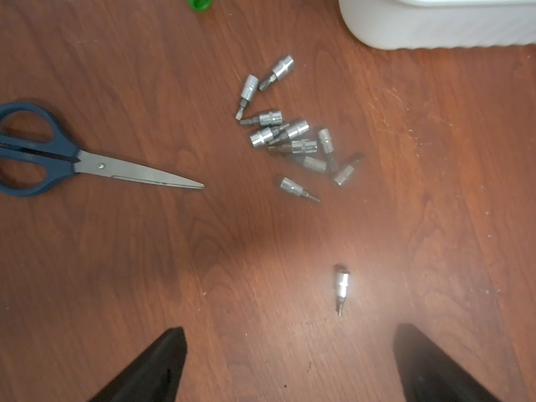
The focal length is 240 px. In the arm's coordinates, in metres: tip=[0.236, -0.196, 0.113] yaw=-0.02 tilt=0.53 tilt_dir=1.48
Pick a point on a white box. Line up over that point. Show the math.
White box: pixel (434, 22)
Spot straight below the gripper: (288, 272)
Offset right in the picture ≈ 0.097 m
Offset up in the picture ≈ 0.162 m
Picture right, in the arm's axes = (cos(yaw), sin(yaw)) = (cos(-0.02), sin(-0.02)) = (1.000, -0.020)
Picture up, in the arm's axes = (-sin(yaw), cos(yaw)) = (0.020, 1.000)
Move = offset right × picture right + offset up × picture up = 0.097 × (1.000, -0.020) + 0.162 × (0.020, 1.000) = (0.100, 0.160) m
Goal = tip + move = (0.236, -0.196) + (0.100, 0.160) = (0.336, -0.036) m
Distance to move = √(0.100² + 0.160²) = 0.189 m
Lined up before moving (within 0.02 m)? 0.189 ≥ 0.02, so no
